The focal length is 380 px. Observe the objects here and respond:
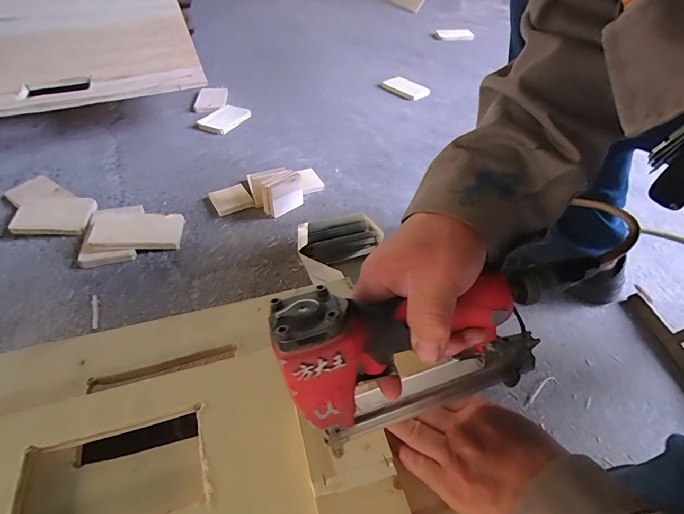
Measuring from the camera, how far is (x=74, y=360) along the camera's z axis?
0.429 meters

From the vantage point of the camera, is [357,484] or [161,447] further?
[161,447]

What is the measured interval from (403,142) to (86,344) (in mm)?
838

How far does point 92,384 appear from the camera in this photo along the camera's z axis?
0.411 m

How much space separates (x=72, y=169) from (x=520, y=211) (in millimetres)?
966

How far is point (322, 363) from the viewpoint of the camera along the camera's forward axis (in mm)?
239

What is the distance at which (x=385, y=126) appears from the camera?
1056 mm

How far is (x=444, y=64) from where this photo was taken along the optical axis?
1.373 m

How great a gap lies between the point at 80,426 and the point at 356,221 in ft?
1.583

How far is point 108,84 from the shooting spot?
34.82 inches

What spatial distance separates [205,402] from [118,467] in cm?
9.1

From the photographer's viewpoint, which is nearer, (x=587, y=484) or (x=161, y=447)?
(x=587, y=484)

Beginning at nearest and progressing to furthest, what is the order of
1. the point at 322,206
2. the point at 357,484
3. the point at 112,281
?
1. the point at 357,484
2. the point at 112,281
3. the point at 322,206

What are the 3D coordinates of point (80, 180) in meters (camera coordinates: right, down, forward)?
(-0.580, -0.169, 0.853)

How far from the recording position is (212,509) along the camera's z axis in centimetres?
32.0

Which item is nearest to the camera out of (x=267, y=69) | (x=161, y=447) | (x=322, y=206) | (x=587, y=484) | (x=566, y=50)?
(x=587, y=484)

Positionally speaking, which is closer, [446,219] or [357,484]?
[446,219]

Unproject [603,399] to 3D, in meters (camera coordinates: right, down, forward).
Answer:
(0.360, 0.196, 0.527)

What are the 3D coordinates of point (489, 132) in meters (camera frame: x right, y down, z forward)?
(0.110, -0.093, 0.285)

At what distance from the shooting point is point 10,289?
2.080 ft

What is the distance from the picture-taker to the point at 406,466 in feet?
1.074

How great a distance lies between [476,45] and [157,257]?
145.6 cm

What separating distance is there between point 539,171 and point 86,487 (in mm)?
464
